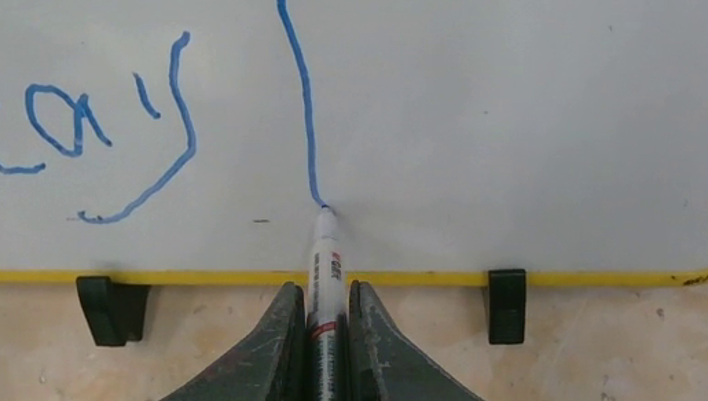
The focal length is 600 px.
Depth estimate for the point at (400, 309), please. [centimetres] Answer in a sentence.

Along the camera's viewing axis, the point at (400, 309) is 24.4 cm out.

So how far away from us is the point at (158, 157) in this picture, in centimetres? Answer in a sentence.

Along the camera's viewing axis, the point at (158, 157) is 21.4 cm out.

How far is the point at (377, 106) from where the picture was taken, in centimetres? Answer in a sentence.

In camera coordinates, the point at (377, 106) has a depth of 19.6 cm.

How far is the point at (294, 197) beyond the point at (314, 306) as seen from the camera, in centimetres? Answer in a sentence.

The additional distance from the camera to the point at (294, 197), beyond the point at (314, 306), is 7.9 cm.

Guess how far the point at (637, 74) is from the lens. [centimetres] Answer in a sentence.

The scene depth at the point at (637, 74) is 18.1 cm.

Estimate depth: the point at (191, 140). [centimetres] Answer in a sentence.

The point at (191, 140) has a depth from the camera of 20.9 cm.

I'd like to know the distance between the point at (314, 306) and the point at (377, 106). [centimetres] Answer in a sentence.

The vector from the point at (314, 306) to the point at (377, 106) has a length of 8.3 cm.

